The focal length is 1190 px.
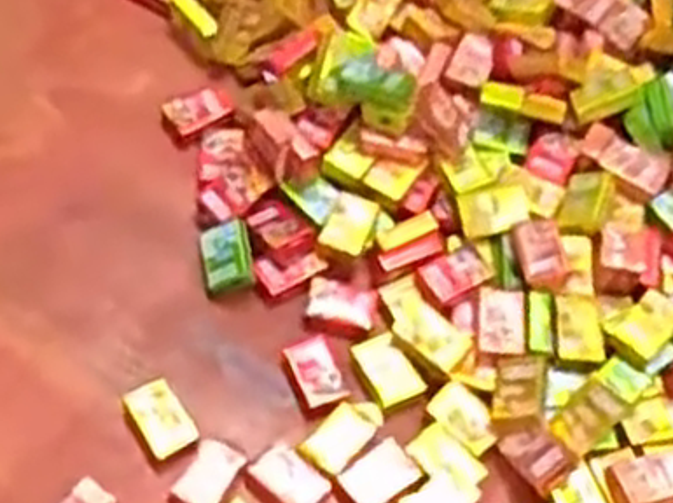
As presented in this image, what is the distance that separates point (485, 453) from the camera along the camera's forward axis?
0.41 meters

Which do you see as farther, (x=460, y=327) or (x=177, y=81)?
(x=177, y=81)

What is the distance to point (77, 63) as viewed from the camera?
1.591ft

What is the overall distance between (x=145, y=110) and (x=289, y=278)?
0.10 m

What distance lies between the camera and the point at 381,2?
0.50m

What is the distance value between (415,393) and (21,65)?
8.13 inches

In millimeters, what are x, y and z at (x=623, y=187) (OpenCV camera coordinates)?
(109, -24, 455)

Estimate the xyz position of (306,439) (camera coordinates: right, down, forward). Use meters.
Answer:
(-0.010, 0.064, 0.401)

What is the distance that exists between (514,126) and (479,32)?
0.148 ft

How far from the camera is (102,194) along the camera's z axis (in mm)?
450

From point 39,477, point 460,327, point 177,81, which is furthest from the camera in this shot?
point 177,81

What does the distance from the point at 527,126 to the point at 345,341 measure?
120 mm

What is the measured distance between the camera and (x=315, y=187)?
457mm

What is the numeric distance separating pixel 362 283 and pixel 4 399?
0.13 metres

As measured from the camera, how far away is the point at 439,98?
45.0 cm

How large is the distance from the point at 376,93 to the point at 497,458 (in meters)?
0.14

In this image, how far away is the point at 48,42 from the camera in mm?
486

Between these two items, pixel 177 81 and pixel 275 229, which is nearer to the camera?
pixel 275 229

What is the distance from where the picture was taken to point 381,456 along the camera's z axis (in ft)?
1.31

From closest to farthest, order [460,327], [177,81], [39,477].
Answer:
[39,477], [460,327], [177,81]

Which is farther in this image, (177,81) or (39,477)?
(177,81)

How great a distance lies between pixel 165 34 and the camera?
0.50 meters

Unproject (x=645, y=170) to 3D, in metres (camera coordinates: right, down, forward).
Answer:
(0.117, -0.031, 0.456)
